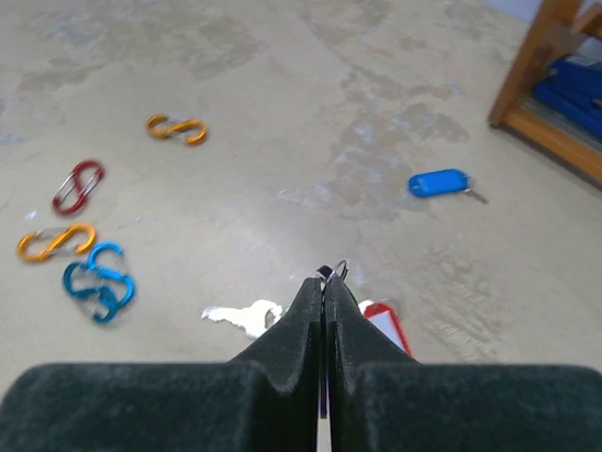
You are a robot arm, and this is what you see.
Checking the spot at pixel (275, 278) against the spot at pixel (175, 10), the one with less depth is the spot at pixel (275, 278).
The spot at pixel (587, 227) lies at roughly 31.5 cm from the camera.
Looking through the camera, the spot at pixel (491, 1) is about 48.5 cm away.
